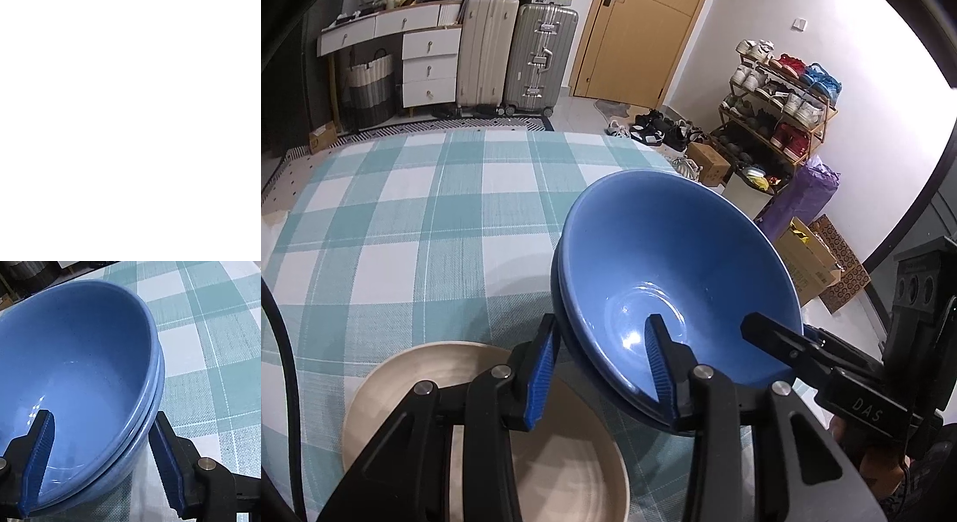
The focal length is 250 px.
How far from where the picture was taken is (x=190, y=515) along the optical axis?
73 mm

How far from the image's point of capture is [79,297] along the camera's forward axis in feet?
0.606

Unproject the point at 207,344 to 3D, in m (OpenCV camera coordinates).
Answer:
(0.095, -0.054, 0.286)

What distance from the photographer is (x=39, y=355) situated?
212 mm

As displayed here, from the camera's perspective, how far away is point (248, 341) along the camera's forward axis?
264 mm

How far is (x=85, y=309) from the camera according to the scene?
0.188 meters

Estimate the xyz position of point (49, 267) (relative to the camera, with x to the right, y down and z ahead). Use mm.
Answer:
(-700, -1079, 1866)

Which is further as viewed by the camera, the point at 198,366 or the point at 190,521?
the point at 198,366

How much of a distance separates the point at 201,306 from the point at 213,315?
0.094ft

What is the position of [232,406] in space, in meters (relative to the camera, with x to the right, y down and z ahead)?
(0.101, 0.017, 0.228)

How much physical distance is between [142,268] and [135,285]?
69 millimetres

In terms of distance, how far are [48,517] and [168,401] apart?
177 millimetres

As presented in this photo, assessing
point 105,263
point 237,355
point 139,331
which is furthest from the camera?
point 105,263

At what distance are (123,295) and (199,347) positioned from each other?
0.159 metres

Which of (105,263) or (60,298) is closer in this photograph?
(60,298)

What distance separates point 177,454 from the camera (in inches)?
3.58

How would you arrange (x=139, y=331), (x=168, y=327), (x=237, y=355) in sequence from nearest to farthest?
1. (x=139, y=331)
2. (x=237, y=355)
3. (x=168, y=327)

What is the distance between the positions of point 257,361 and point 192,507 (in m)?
0.222

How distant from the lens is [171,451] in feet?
0.304

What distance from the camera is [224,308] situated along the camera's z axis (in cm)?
31.0

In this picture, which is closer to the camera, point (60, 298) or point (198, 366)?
point (60, 298)

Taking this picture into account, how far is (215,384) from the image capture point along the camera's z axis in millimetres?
251

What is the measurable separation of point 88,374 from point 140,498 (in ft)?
0.393
